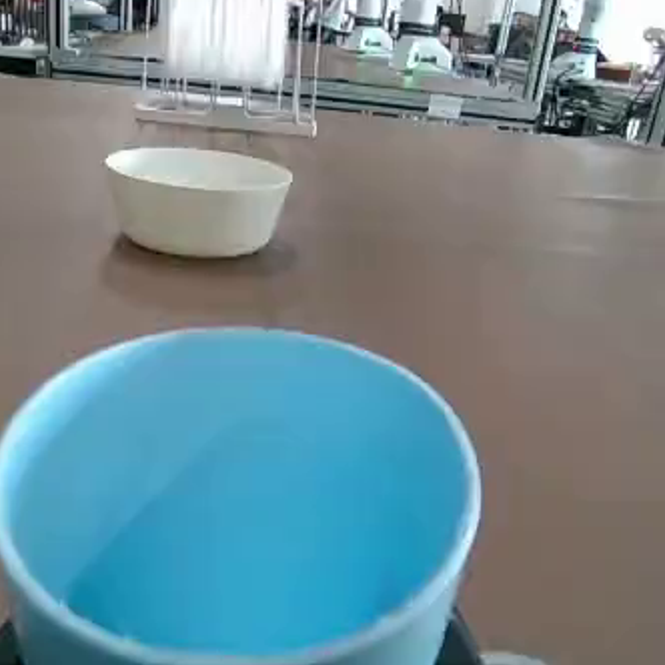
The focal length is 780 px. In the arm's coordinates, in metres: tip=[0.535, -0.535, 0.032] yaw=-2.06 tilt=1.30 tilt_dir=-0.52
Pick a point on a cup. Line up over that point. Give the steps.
Cup: pixel (237, 533)
Where the gripper would land: (246, 597)
Offset right in the picture: about -0.003 m
Offset up in the picture: about 0.004 m
Picture right, in the arm's axes = (cos(yaw), sin(yaw)) = (cos(-2.06), sin(-2.06)) = (-0.470, -0.883)
Picture up, in the arm's axes = (-sin(yaw), cos(yaw)) = (0.883, -0.470)
Move = offset right * picture right + offset up * picture up = -0.003 * (-0.470, -0.883) + 0.004 * (0.883, -0.470) = (0.005, 0.001) m
Target = tip + move = (0.535, -0.535) + (0.005, 0.001) = (0.540, -0.534) m
Distance to move = sqrt(0.005^2 + 0.001^2) = 0.005 m
Lined up to begin with (within 0.02 m)? 0.005 < 0.02, so yes
